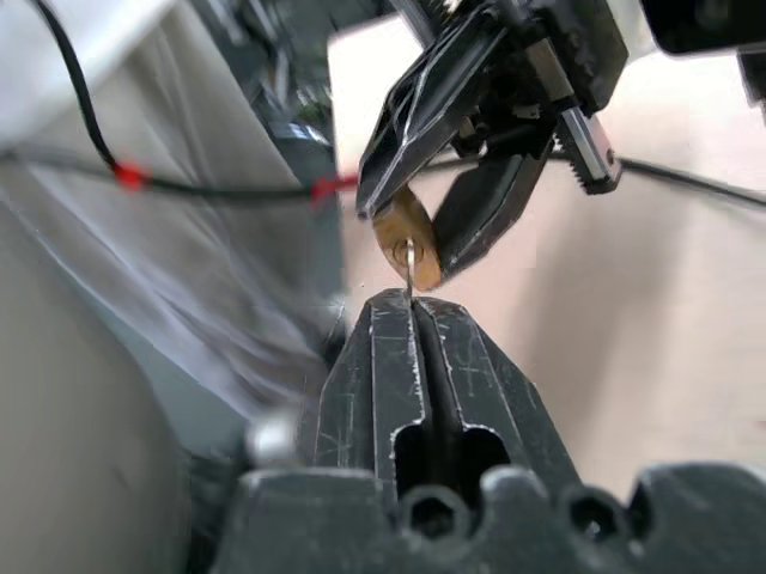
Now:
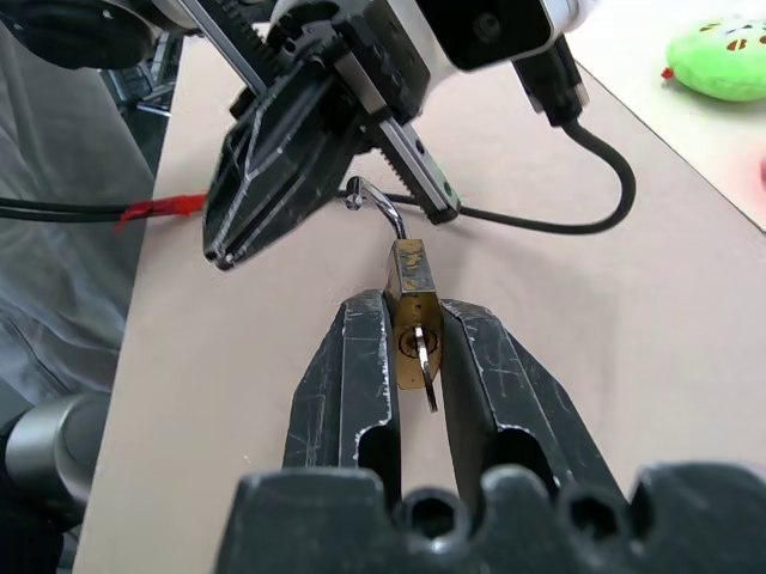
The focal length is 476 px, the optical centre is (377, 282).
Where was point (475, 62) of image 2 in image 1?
moved
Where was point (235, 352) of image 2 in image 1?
hidden
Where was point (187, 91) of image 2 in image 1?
[344, 102]
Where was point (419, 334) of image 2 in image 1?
moved
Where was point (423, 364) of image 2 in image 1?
moved
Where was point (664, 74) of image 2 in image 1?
out of view
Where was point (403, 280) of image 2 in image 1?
moved
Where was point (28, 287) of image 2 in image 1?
[222, 309]
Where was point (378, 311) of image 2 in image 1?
on the gripper
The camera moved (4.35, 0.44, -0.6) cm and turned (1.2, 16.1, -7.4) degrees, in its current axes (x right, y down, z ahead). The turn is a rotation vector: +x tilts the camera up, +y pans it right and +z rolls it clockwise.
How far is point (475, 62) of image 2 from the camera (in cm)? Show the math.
In image 1: it moved, so can't triangulate
Depth by eye: about 15.2 cm
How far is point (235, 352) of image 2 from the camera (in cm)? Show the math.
In image 1: hidden, so can't triangulate
Depth by eye: about 25.0 cm
